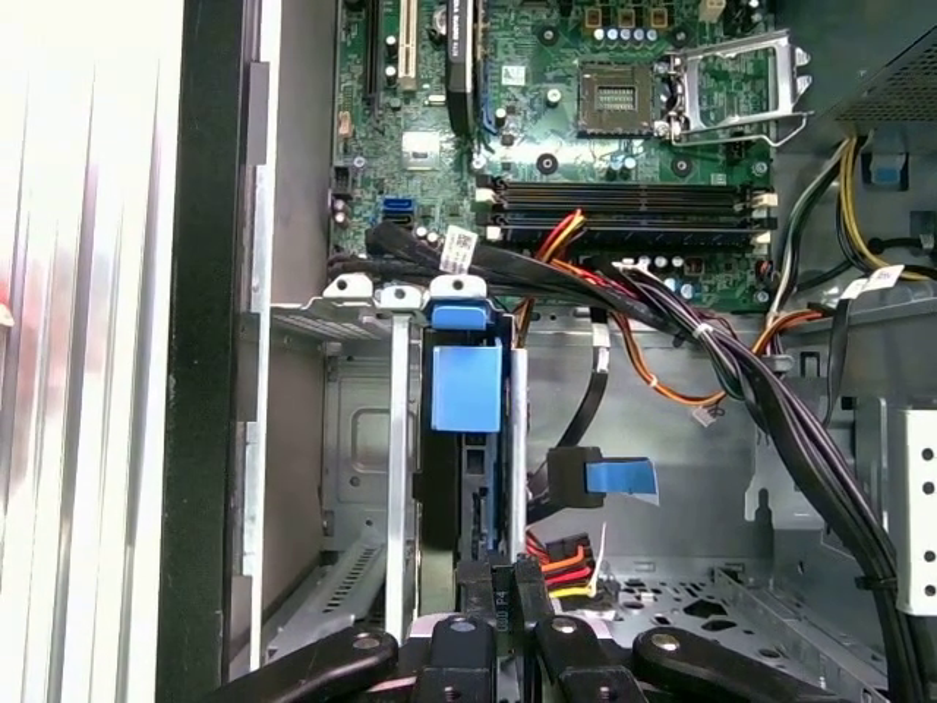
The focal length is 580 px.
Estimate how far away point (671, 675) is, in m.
0.099
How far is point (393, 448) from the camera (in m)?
0.181
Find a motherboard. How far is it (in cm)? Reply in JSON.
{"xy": [492, 117], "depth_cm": 32.2}
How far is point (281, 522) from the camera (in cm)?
24.7
